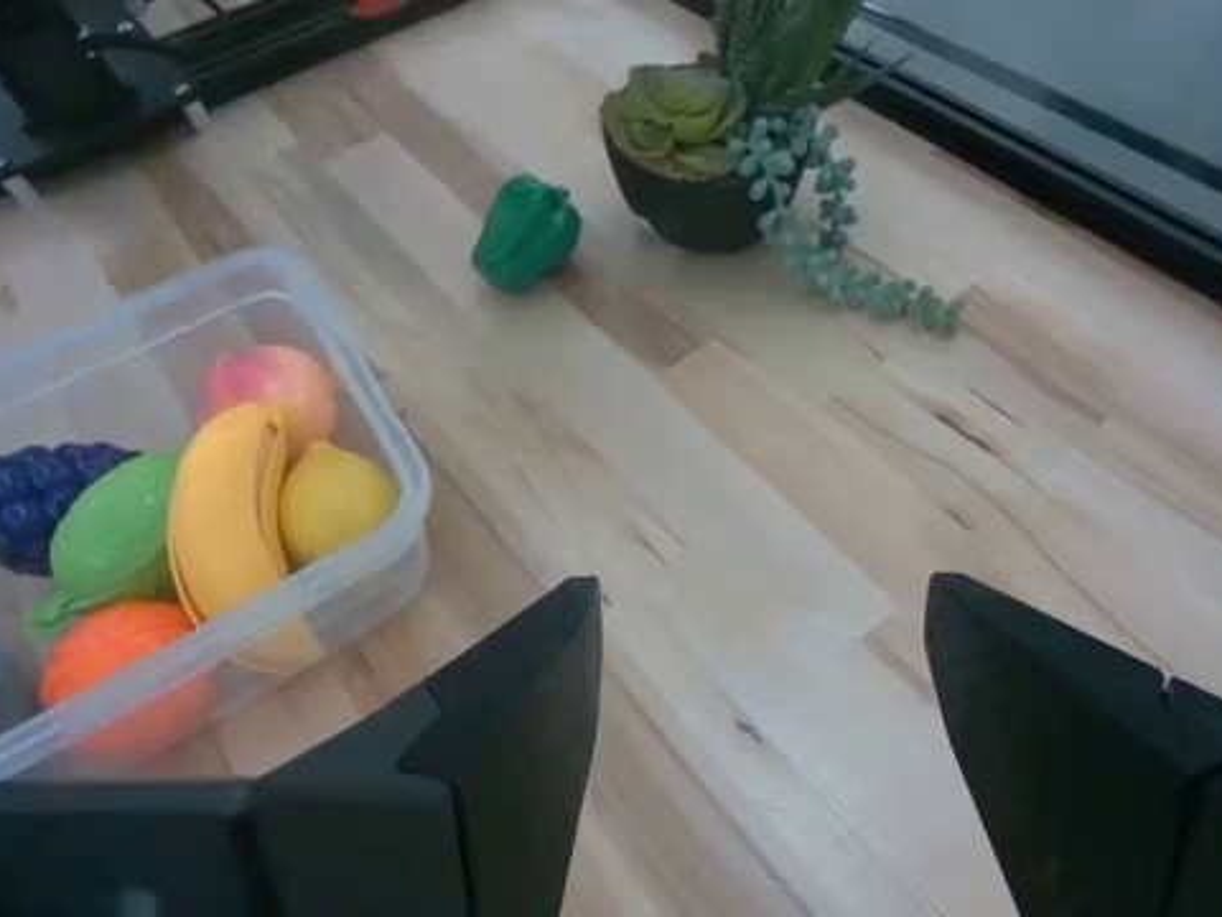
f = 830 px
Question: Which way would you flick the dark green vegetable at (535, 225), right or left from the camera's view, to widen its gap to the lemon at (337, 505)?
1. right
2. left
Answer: 1

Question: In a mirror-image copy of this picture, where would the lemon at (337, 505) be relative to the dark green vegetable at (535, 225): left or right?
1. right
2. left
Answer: 1

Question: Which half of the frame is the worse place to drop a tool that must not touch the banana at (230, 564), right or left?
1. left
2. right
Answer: 1

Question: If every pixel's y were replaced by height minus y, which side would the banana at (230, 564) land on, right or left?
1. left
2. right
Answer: 1

